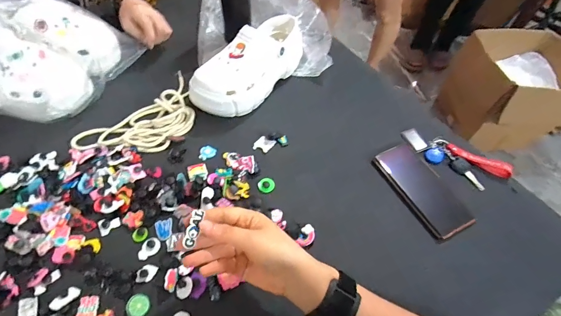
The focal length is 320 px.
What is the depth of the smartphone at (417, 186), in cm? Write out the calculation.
Edge pixels: (385, 150), (459, 232)
Physical span across the line of sight ≈ 17.5 cm
Span in the image = √((459 − 385)² + (232 − 150)²) = 110 px
Depth = focal length × physical span ÷ span in the image = 320 × 17.5 ÷ 110 = 50.9 cm
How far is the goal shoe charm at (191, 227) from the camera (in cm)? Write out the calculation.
Edge pixels: (199, 209), (187, 250)
Physical span across the line of sight ≈ 4.4 cm
Span in the image = √((199 − 187)² + (250 − 209)²) = 43 px
Depth = focal length × physical span ÷ span in the image = 320 × 4.4 ÷ 43 = 32.7 cm
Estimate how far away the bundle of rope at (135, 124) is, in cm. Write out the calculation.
Edge pixels: (70, 147), (183, 76)
Physical span across the line of sight ≈ 22.6 cm
Span in the image = √((183 − 70)² + (147 − 76)²) = 133 px
Depth = focal length × physical span ÷ span in the image = 320 × 22.6 ÷ 133 = 54.4 cm
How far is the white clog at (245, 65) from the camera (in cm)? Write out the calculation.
Edge pixels: (199, 108), (296, 19)
Physical span across the line of sight ≈ 24.0 cm
Span in the image = √((296 − 199)² + (108 − 19)²) = 132 px
Depth = focal length × physical span ÷ span in the image = 320 × 24.0 ÷ 132 = 58.2 cm
